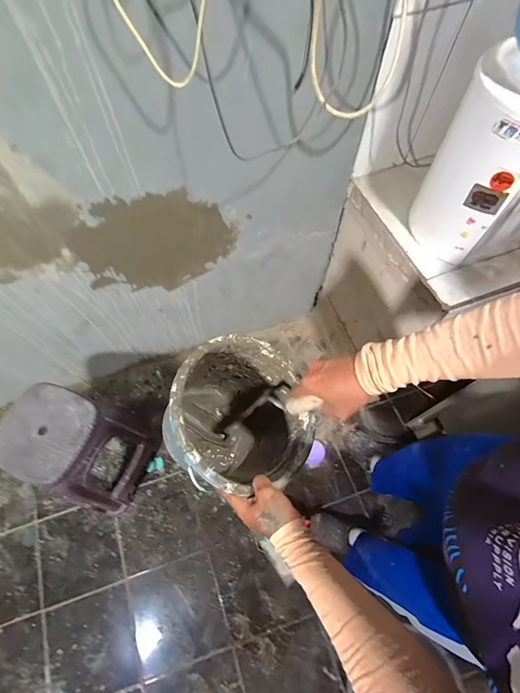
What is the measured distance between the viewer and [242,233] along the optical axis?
1053mm

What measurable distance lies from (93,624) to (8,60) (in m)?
1.547

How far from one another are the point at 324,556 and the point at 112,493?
3.265 feet

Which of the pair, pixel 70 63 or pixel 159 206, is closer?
pixel 70 63

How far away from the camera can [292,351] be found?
1612mm

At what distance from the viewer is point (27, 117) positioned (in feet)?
2.083

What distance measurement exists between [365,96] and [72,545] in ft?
5.535

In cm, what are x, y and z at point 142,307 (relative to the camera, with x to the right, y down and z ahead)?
(-43.1, -13.5, 120.5)

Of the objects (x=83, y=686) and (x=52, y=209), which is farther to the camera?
(x=83, y=686)

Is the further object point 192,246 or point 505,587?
point 192,246

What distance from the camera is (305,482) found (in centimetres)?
130.3

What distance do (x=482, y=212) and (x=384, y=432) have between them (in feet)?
2.988

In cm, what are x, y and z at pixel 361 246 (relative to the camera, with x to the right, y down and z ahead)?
(31.7, -30.9, 111.3)

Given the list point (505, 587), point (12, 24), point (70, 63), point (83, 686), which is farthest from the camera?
point (83, 686)

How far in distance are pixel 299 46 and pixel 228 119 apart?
0.195 meters

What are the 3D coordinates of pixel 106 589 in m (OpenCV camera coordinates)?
(-0.566, 0.899, 1.122)

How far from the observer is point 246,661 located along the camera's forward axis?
1.028m

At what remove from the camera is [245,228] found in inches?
41.02

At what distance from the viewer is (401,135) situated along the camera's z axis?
3.214 ft

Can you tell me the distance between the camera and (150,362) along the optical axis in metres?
1.548

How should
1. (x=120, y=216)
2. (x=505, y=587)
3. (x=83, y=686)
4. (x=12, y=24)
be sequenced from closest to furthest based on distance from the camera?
(x=505, y=587), (x=12, y=24), (x=120, y=216), (x=83, y=686)

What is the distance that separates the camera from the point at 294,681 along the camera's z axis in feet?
3.328

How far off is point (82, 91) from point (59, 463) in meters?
0.869
